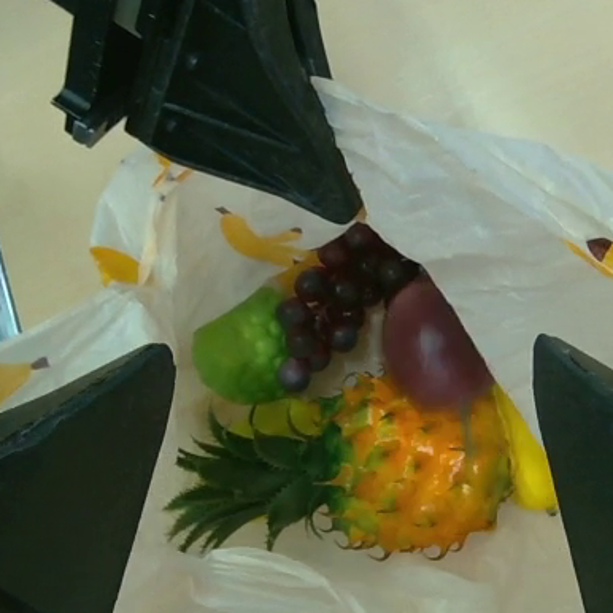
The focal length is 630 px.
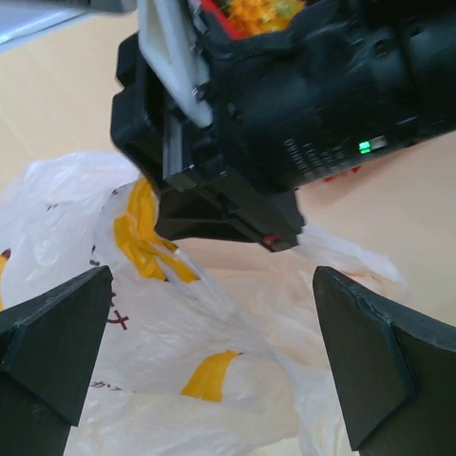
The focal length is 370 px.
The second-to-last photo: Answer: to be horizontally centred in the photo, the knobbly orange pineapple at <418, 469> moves left.
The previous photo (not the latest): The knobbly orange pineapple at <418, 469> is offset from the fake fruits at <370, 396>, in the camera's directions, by 24 mm to the right, 34 mm down and 16 mm back.
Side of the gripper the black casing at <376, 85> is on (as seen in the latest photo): right
